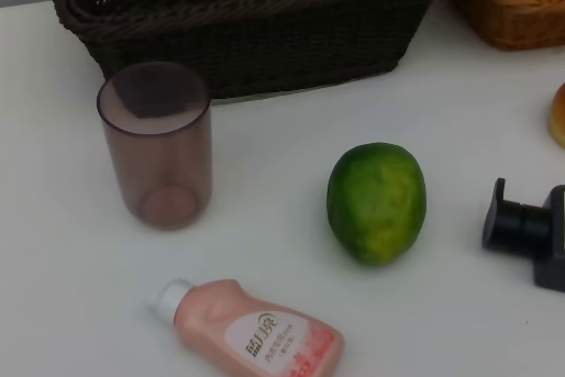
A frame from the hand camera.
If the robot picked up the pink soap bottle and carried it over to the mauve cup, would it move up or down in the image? up
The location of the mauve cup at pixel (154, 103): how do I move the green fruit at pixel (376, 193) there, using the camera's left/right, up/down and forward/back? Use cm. 13.9 cm to the left, 6.0 cm up, 2.1 cm forward
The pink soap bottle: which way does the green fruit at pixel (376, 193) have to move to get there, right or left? left
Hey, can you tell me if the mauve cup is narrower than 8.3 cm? yes
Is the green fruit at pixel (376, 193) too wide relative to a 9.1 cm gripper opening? no
